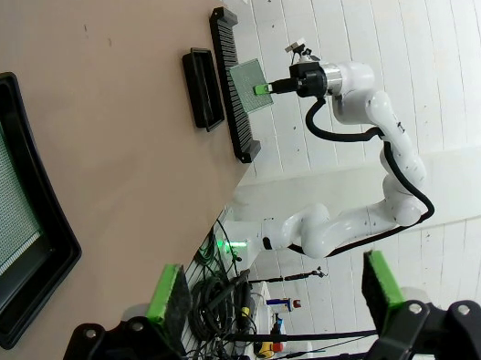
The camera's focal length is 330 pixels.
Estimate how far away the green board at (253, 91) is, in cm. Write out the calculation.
Actual size ≈ 11.1 cm
Opposite edges: (243, 63), (259, 108)
Apparent size = √((259 − 243)² + (108 − 63)²) = 48 px
Distance = focal length × actual size / apparent size = 330 × 11.1 / 48 = 76.3 cm
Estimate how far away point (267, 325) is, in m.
1.226
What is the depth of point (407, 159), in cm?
90.3
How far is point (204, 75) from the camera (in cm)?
76.8
